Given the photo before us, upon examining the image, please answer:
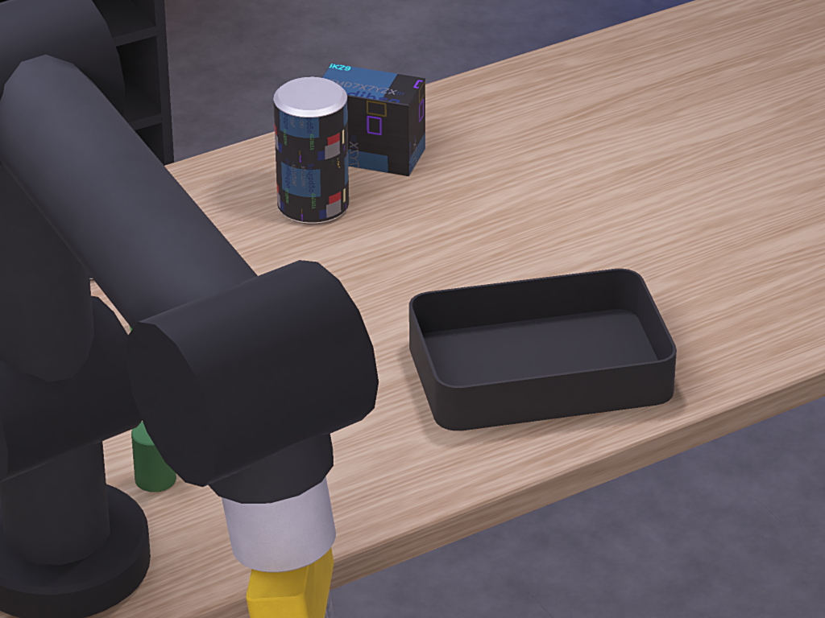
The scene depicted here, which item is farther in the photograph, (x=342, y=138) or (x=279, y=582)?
(x=342, y=138)

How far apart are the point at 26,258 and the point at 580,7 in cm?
262.7

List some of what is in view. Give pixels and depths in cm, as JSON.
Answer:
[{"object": "can", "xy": [311, 150], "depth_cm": 252.3}, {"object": "cylinder", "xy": [149, 463], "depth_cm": 224.3}]

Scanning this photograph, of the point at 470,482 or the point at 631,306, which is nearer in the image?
the point at 470,482

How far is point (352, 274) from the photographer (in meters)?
2.509

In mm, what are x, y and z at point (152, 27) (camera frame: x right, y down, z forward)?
(-335, -363, 3636)

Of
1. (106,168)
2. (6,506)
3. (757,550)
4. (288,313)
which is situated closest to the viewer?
(288,313)

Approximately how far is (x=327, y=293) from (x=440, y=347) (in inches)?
28.27

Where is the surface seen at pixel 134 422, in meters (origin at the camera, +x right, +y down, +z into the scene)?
(-0.206, 0.084, 2.091)

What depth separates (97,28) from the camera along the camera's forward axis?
1.911 m

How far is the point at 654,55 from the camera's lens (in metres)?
2.821

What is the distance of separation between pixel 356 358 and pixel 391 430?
2.075ft

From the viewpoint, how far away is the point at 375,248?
254.3 cm

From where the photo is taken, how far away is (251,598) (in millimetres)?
1742

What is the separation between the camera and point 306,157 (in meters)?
2.528

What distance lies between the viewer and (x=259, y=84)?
431.2 centimetres

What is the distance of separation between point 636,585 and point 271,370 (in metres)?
1.756

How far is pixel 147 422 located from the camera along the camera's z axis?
1734mm
